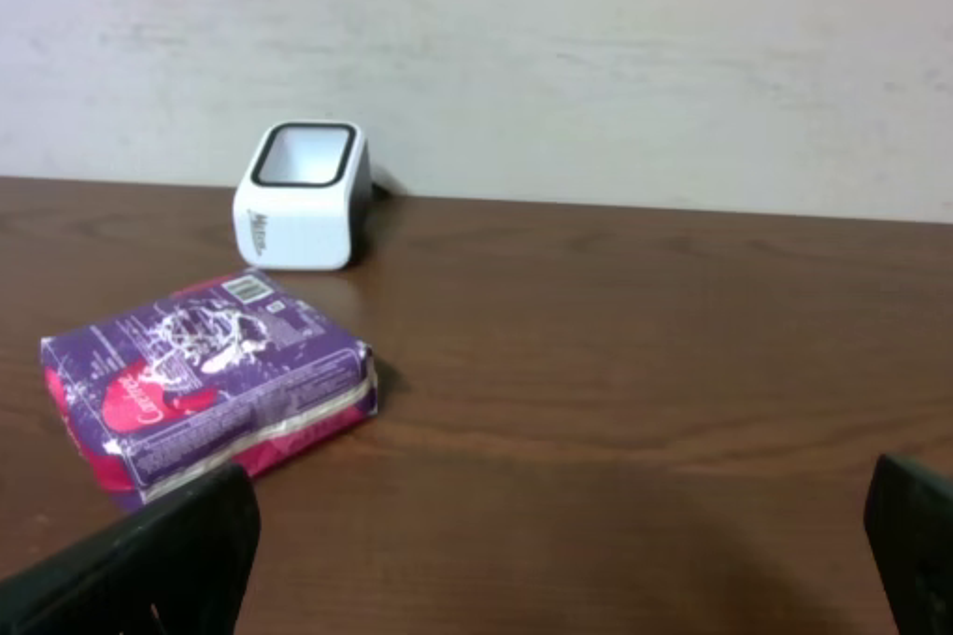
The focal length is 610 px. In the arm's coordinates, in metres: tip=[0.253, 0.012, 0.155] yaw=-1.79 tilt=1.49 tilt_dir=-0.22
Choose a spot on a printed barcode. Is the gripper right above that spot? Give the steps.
Printed barcode: pixel (247, 288)
Spot straight below the gripper: below the picture
Error right in the picture ≈ -0.178 m
Error up in the picture ≈ 0.242 m
Picture right, in the arm's axes = (cos(yaw), sin(yaw)) = (cos(-1.79), sin(-1.79)) = (-0.217, -0.976)
Picture up, in the arm's axes = (-sin(yaw), cos(yaw)) = (0.976, -0.217)
Move = error right × picture right + error up × picture up = -0.178 × (-0.217, -0.976) + 0.242 × (0.976, -0.217) = (0.275, 0.121) m
Target = tip + move = (0.253, 0.012) + (0.275, 0.121) = (0.528, 0.133) m
Length of the move = √(0.275² + 0.121²) = 0.300 m
Lined up (within 0.02 m)? 0.300 ≥ 0.02, so no
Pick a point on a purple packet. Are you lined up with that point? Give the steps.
Purple packet: pixel (217, 376)
Spot straight below the gripper: below the picture
Error right in the picture ≈ -0.155 m
Error up in the picture ≈ 0.159 m
Picture right, in the arm's axes = (cos(yaw), sin(yaw)) = (cos(-1.79), sin(-1.79)) = (-0.217, -0.976)
Picture up, in the arm's axes = (-sin(yaw), cos(yaw)) = (0.976, -0.217)
Move = error right × picture right + error up × picture up = -0.155 × (-0.217, -0.976) + 0.159 × (0.976, -0.217) = (0.189, 0.117) m
Target = tip + move = (0.253, 0.012) + (0.189, 0.117) = (0.442, 0.129) m
Length of the move = √(0.189² + 0.117²) = 0.222 m
Lined up (within 0.02 m)? 0.222 ≥ 0.02, so no
